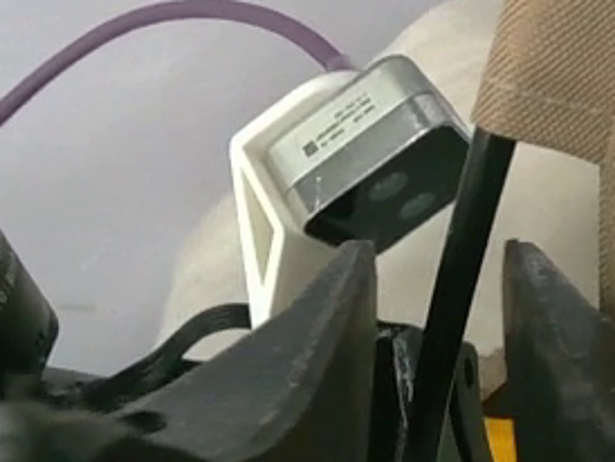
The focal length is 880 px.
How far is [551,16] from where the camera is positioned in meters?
0.119

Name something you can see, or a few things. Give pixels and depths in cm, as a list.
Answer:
- black pole (472, 182): 13.4 cm

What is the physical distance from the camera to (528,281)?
11.9cm

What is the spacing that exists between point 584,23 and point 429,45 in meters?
0.466

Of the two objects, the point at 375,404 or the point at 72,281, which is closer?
the point at 375,404

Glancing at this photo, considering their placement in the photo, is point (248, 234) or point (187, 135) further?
point (187, 135)

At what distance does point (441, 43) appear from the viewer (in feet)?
1.848

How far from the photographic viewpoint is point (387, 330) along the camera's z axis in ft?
0.620

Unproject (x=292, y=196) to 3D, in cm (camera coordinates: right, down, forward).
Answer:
(-0.3, -0.8, 19.9)

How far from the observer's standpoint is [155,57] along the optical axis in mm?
705

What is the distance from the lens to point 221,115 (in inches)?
29.14

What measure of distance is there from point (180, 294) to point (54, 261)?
0.110 metres

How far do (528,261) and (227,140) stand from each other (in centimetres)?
63.2

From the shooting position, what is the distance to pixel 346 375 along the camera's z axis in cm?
10.7

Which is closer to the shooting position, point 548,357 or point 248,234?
point 548,357

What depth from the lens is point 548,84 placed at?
0.398ft

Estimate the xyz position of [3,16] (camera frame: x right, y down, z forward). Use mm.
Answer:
(-213, -153, 649)

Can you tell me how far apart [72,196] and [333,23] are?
26.2 cm
